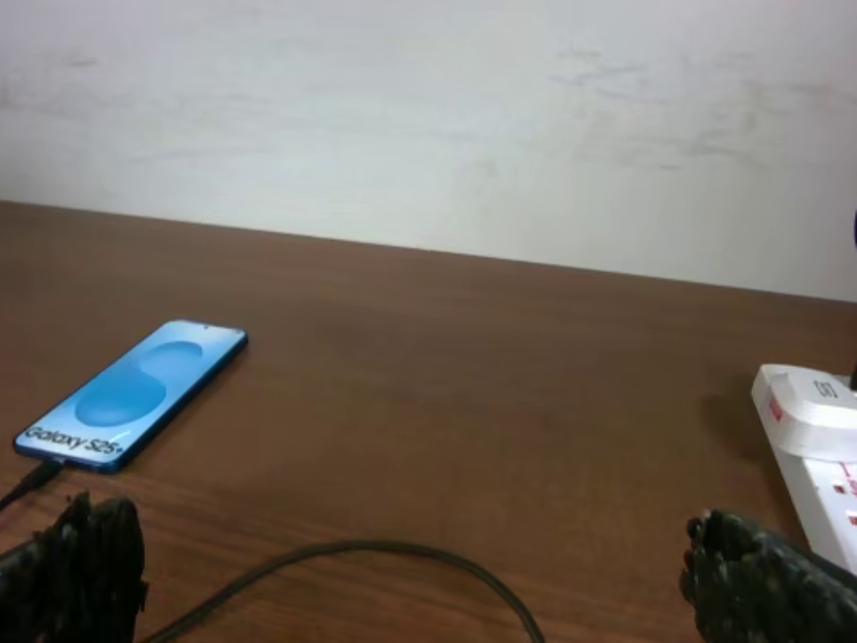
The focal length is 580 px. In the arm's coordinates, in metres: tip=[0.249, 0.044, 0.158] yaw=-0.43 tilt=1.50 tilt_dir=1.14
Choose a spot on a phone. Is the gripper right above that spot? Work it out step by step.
Phone: at (99, 427)
Spot straight below the gripper: below the image
Offset right in the image ≈ -0.198 m
Offset up in the image ≈ 0.212 m
Image right, in the arm's axes = (cos(yaw), sin(yaw)) = (cos(-0.43), sin(-0.43)) = (0.909, -0.417)
Image up, in the arm's axes = (-sin(yaw), cos(yaw)) = (0.417, 0.909)
Move = offset right * image right + offset up * image up = -0.198 * (0.909, -0.417) + 0.212 * (0.417, 0.909) = (-0.092, 0.275) m
Target = tip + move = (0.249, 0.044) + (-0.092, 0.275) = (0.157, 0.319) m
Distance to move = sqrt((-0.092)^2 + 0.275^2) = 0.290 m
Lined up (within 0.02 m)? 0.290 >= 0.02, so no
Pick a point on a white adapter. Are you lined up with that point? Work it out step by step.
White adapter: at (841, 431)
Spot straight below the gripper: below the image
Offset right in the image ≈ 0.231 m
Offset up in the image ≈ 0.181 m
Image right, in the arm's axes = (cos(yaw), sin(yaw)) = (cos(-0.43), sin(-0.43)) = (0.909, -0.417)
Image up, in the arm's axes = (-sin(yaw), cos(yaw)) = (0.417, 0.909)
Move = offset right * image right + offset up * image up = 0.231 * (0.909, -0.417) + 0.181 * (0.417, 0.909) = (0.285, 0.068) m
Target = tip + move = (0.249, 0.044) + (0.285, 0.068) = (0.534, 0.112) m
Distance to move = sqrt(0.285^2 + 0.068^2) = 0.293 m
Lined up (within 0.02 m)? 0.293 >= 0.02, so no
